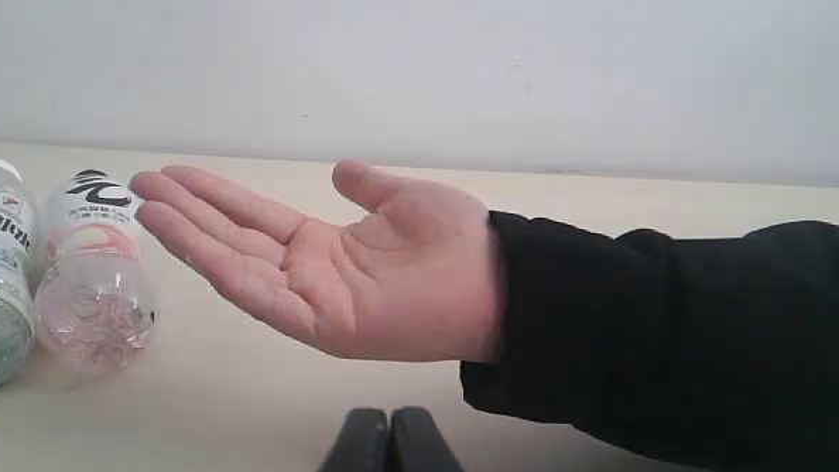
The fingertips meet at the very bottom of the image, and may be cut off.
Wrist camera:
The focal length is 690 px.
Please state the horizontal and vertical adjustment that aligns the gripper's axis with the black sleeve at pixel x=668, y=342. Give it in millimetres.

103 right / 42 down

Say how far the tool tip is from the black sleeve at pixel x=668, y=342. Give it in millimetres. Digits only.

168

